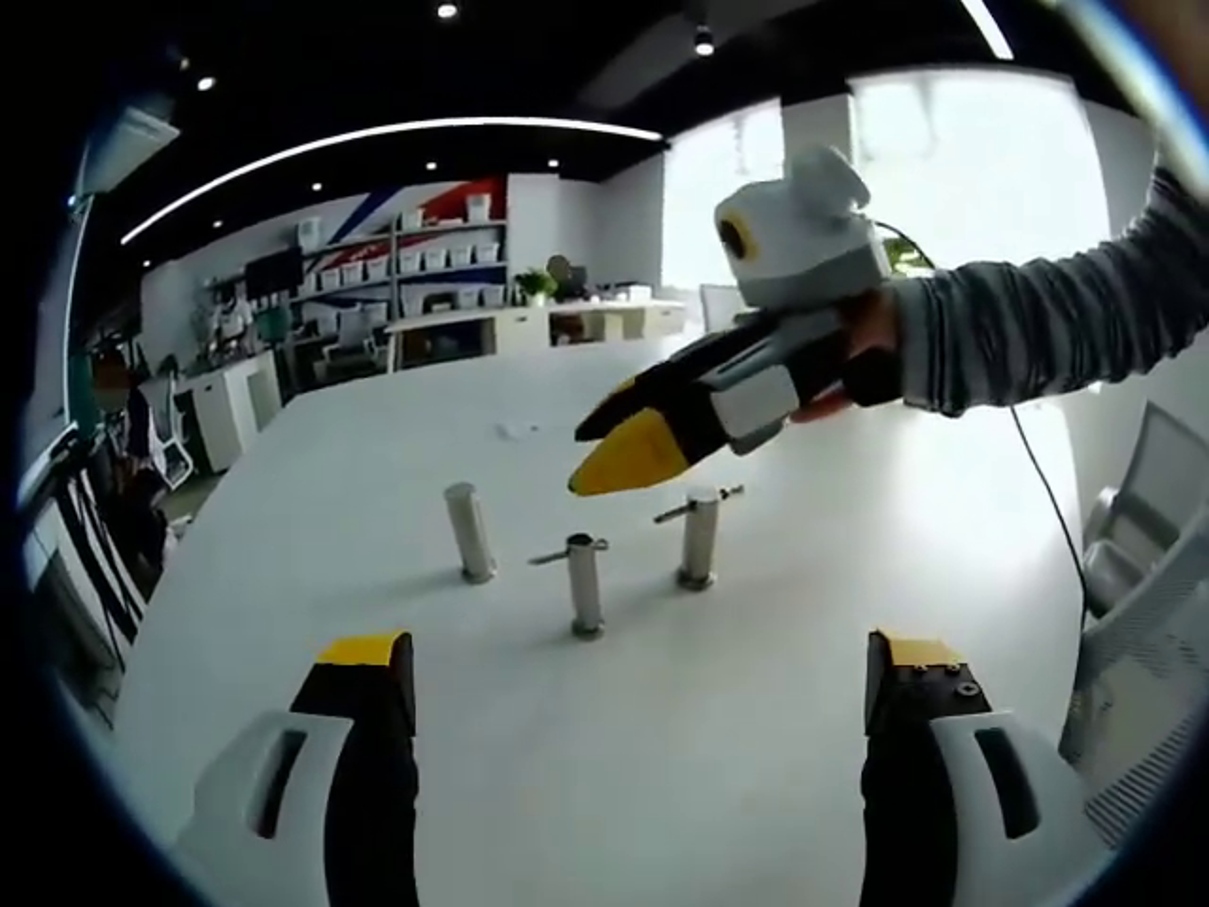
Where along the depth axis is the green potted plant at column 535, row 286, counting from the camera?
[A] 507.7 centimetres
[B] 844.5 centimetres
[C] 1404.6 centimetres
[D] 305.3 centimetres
[D]
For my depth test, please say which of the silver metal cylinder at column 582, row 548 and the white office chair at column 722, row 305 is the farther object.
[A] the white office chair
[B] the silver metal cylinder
[A]
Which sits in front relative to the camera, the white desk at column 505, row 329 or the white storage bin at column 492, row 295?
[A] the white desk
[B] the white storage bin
[A]
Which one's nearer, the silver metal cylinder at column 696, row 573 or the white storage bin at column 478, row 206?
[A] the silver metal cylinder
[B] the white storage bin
[A]
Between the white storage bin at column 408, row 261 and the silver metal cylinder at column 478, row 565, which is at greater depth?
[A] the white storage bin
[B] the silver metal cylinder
[A]
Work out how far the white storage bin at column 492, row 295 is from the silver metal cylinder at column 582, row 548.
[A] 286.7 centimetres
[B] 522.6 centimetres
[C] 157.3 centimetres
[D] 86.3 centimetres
[B]
